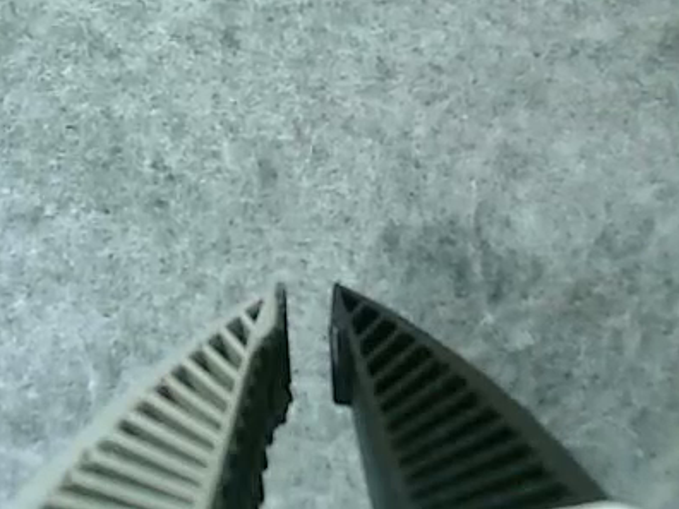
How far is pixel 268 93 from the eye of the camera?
0.165 metres

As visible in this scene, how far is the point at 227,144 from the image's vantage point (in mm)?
165

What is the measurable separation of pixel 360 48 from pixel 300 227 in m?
0.041

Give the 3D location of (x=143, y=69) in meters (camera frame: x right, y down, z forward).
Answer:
(-0.043, -0.041, 0.170)

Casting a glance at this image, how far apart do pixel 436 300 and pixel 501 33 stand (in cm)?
5.8

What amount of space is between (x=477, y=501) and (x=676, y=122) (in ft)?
0.336

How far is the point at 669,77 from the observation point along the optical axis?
0.155 m

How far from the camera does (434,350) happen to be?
0.355 ft

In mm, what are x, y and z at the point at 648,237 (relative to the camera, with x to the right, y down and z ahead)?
(62, -3, 152)

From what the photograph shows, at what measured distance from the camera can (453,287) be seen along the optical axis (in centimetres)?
15.6

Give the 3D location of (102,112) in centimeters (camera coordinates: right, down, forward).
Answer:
(-5.2, -3.1, 17.0)

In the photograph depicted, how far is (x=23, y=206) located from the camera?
169 millimetres

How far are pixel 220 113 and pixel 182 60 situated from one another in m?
0.015

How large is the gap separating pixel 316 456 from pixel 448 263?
4.7 cm

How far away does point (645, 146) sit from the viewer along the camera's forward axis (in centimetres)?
15.4

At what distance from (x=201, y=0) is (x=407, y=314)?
0.083 m

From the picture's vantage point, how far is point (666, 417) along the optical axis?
14.8 cm

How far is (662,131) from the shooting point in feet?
0.506
